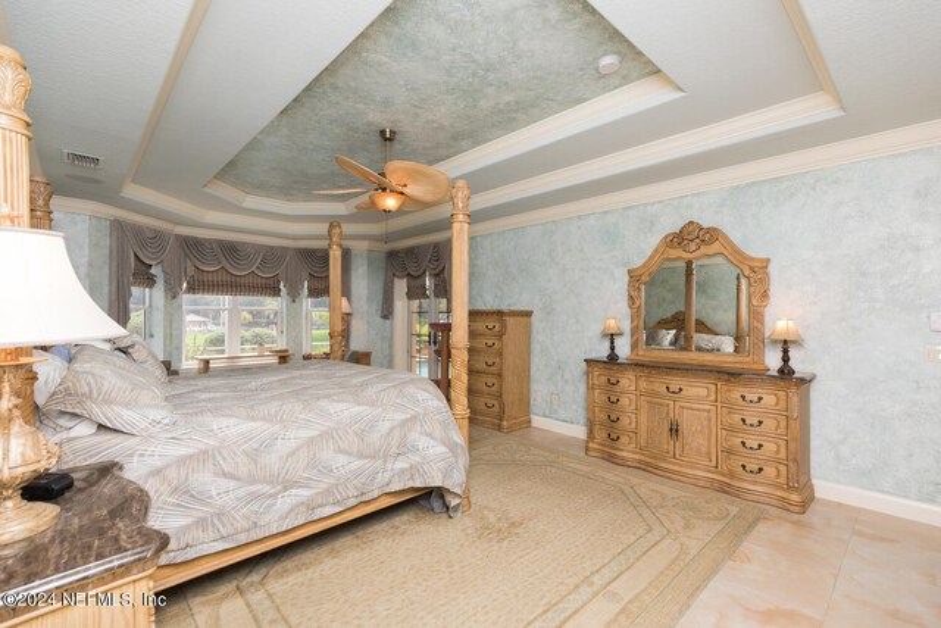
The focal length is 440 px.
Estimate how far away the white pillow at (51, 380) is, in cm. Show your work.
Opposite edges: (48, 351), (42, 406)
Physical size ≈ 23.9 cm
Size in pixels = √((48 − 42)² + (406 − 351)²) = 55 px
Distance = focal length × physical size / size in pixels = 440 × 23.9 / 55 = 191.2 cm
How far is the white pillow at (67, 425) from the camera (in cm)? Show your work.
Opposite edges: (37, 425), (98, 427)
Physical size ≈ 24.4 cm
Size in pixels = √((98 − 37)² + (427 − 425)²) = 61 px
Distance = focal length × physical size / size in pixels = 440 × 24.4 / 61 = 176.0 cm
